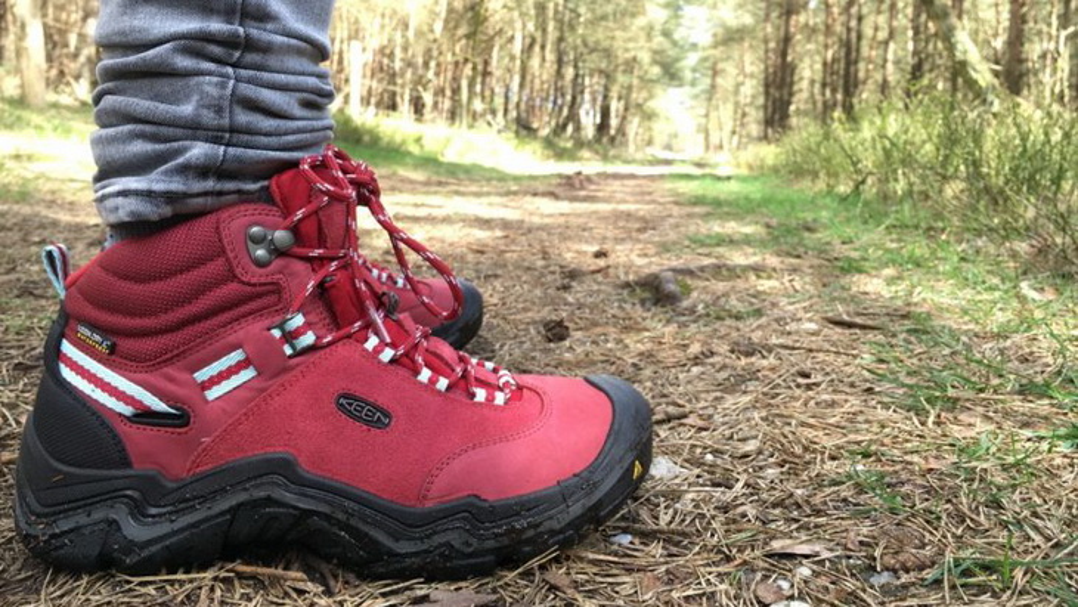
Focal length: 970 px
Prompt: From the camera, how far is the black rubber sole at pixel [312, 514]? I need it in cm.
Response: 43.2

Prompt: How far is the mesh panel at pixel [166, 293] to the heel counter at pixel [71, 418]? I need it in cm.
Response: 7.0

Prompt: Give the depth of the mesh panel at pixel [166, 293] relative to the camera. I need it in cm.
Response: 43.4

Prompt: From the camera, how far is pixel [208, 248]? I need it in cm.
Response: 43.5

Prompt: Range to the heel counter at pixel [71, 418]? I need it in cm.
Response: 43.3

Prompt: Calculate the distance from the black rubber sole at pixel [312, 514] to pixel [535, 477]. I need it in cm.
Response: 10.2

